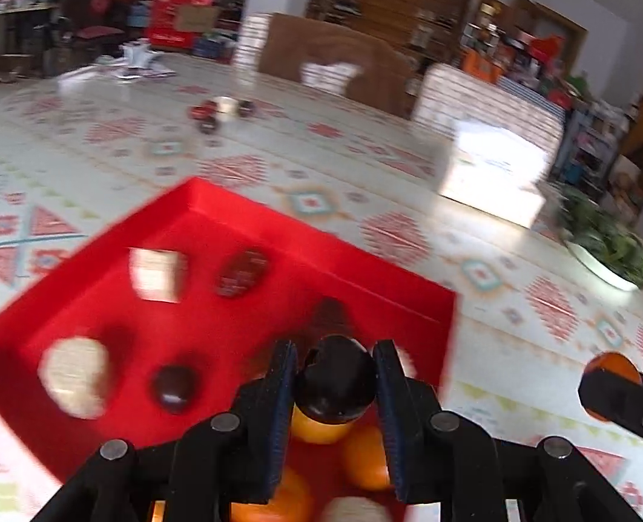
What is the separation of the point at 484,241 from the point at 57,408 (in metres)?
0.43

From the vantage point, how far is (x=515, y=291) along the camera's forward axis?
343 mm

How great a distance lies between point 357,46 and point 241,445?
3.152ft

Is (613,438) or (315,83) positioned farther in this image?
(315,83)

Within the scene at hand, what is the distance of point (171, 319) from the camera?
22.3cm

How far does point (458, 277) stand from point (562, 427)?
17.0 cm

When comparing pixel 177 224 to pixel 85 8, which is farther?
pixel 85 8

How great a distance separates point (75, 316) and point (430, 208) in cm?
38.0

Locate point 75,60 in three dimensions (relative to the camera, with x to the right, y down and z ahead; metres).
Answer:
(-2.155, -1.720, 2.362)

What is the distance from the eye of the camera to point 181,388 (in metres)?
0.17

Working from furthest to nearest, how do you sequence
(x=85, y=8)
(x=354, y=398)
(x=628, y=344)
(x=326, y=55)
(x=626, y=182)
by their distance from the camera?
(x=626, y=182) > (x=85, y=8) > (x=326, y=55) > (x=628, y=344) > (x=354, y=398)

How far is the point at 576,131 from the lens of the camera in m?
3.12

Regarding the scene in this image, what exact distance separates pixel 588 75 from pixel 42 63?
240.99 inches

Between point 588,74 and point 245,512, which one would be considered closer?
point 245,512

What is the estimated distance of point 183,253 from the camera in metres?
0.27

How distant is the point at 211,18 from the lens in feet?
7.21

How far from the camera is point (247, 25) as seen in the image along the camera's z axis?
863 mm

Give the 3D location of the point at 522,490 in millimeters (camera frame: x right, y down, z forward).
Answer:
(43, 50, 61)

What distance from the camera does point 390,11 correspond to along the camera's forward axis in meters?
3.23

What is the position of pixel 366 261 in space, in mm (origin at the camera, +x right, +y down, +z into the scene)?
(32, 0, 271)

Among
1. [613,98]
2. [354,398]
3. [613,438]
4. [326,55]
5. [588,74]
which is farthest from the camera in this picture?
[588,74]

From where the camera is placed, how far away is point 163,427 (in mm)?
169

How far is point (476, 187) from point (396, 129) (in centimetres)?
25.5
